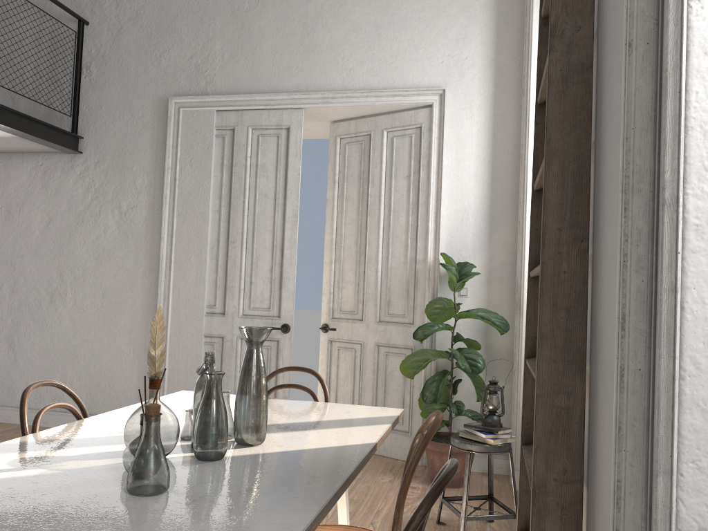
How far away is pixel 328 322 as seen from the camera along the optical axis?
5336 mm

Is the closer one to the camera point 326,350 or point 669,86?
point 669,86

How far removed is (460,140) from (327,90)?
1.17 meters

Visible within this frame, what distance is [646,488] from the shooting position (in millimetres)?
773

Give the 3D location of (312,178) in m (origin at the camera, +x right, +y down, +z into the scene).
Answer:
(-3.09, -6.91, 46.04)

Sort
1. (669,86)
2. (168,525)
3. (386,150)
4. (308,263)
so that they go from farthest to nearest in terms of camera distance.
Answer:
(308,263)
(386,150)
(168,525)
(669,86)

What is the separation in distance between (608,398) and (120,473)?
4.10 feet

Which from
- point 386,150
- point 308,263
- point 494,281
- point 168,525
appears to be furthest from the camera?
point 308,263

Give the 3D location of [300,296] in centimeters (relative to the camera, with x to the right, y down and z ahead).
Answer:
(-414, 202, 4740)

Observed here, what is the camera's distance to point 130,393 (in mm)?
5295

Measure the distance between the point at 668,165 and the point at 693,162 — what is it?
0.03 meters

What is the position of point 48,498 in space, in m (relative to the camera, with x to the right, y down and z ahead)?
(-0.71, 0.53, 1.43)

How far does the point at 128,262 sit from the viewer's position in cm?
536

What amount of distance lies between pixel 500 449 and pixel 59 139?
440 cm

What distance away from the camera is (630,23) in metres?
0.83

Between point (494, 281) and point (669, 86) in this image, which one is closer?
point (669, 86)

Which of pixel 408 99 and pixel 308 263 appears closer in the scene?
pixel 408 99

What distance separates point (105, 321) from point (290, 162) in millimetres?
2149

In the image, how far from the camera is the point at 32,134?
4909 mm

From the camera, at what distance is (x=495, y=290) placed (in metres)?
4.66

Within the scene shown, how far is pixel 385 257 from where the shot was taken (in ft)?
16.6

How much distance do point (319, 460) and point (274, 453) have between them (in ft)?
0.51

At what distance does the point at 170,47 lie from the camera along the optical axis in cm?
537
